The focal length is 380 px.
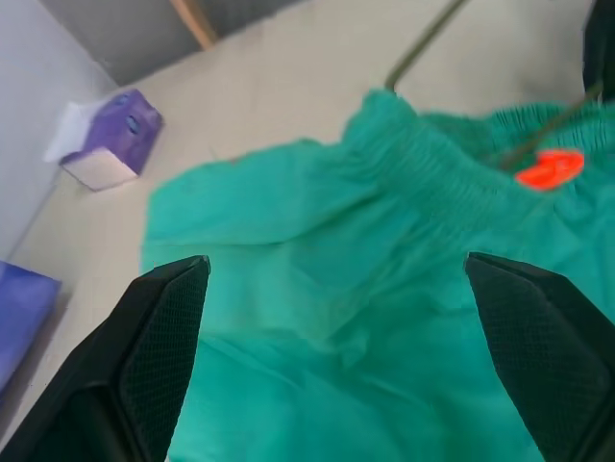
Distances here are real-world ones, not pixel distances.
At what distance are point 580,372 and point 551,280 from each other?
0.064 ft

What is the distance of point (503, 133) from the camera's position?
23.7cm

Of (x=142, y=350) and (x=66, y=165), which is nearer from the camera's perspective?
(x=142, y=350)

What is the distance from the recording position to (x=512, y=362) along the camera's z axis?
83 millimetres

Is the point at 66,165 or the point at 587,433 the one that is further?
the point at 66,165

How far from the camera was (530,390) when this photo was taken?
76 mm

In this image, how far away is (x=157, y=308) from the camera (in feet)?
0.230

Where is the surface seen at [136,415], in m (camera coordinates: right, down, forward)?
(-0.028, 0.030, 0.061)

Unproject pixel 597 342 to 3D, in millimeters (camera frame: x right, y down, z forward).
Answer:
(47, 18, 61)

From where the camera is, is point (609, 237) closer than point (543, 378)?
No

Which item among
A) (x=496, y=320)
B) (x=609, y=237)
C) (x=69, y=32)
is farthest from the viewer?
(x=69, y=32)

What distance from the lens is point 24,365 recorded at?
1.241 feet

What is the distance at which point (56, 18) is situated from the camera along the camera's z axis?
69.5 centimetres

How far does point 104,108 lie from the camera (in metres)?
0.513

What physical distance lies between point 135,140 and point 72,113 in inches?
4.66

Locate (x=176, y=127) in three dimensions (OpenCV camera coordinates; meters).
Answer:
(-0.186, -0.150, 0.537)

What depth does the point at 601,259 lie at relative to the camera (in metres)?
0.178

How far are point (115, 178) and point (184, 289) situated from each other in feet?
1.617

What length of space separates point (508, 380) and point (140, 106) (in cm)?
56.8

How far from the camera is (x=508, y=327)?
3.30 inches

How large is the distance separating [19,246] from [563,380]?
662 mm

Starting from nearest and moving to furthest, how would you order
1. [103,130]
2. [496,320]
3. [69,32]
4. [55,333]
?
1. [496,320]
2. [55,333]
3. [103,130]
4. [69,32]

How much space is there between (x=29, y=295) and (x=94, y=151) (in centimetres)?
19.4
